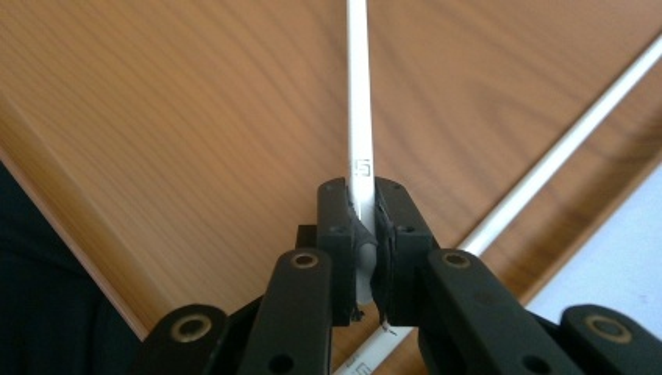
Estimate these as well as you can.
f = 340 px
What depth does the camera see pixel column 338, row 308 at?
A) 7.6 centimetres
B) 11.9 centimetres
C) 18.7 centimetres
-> A) 7.6 centimetres
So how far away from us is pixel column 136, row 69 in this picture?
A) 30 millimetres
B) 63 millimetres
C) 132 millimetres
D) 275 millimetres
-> C) 132 millimetres
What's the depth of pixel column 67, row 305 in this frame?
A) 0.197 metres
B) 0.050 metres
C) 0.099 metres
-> A) 0.197 metres
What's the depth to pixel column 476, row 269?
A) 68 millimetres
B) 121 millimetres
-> A) 68 millimetres
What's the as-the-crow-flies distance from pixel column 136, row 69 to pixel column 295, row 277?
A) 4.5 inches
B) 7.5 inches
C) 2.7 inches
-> A) 4.5 inches
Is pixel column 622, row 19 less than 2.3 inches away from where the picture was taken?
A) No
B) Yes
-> A) No
